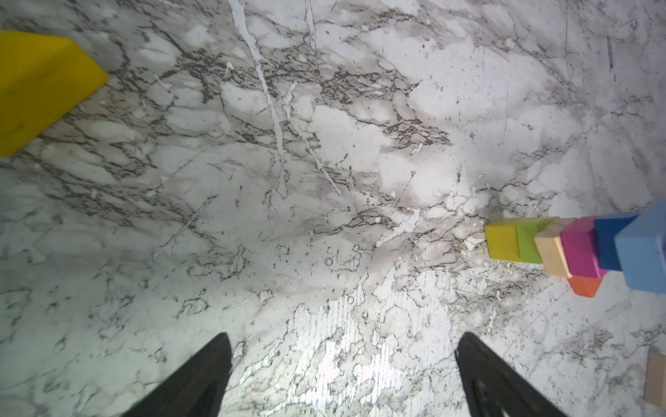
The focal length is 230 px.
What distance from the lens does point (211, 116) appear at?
14.3cm

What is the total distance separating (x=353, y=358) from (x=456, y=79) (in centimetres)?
23.8

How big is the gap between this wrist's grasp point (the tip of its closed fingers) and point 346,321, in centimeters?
7.5

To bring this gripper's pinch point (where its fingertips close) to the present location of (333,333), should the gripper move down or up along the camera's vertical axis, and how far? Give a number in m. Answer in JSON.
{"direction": "down", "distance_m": 0.027}

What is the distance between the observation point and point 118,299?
12.3cm

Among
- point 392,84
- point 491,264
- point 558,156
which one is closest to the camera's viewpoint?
point 392,84

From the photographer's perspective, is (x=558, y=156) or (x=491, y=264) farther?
(x=558, y=156)

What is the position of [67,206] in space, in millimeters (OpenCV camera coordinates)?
(-140, -4, 119)

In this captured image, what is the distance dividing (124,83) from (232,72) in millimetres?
57

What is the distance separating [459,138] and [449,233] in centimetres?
8.1

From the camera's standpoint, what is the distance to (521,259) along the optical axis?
0.189 meters

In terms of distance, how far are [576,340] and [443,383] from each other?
0.186 metres

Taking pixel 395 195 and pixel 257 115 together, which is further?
pixel 395 195

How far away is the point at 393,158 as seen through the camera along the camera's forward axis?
18.7 centimetres

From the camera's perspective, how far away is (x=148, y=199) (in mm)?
130

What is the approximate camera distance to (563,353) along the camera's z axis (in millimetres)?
246

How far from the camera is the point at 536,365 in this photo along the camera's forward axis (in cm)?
23.1

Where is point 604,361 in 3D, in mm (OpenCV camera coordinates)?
(307, 162, 272)

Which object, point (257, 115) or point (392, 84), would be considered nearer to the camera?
point (257, 115)

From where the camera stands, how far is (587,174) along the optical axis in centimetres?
28.0

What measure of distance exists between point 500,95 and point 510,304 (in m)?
0.193

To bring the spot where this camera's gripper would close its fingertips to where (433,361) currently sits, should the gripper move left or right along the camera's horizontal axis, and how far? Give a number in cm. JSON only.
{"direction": "right", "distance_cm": 7.4}

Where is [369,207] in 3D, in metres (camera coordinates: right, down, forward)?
(0.021, -0.005, 0.177)

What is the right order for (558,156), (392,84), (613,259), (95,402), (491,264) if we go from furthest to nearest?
(558,156) > (491,264) > (392,84) > (613,259) > (95,402)

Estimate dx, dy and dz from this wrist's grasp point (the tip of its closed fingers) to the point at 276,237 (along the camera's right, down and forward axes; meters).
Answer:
(-0.042, -0.037, 0.059)

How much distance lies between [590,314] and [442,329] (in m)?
0.215

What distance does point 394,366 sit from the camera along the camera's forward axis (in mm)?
177
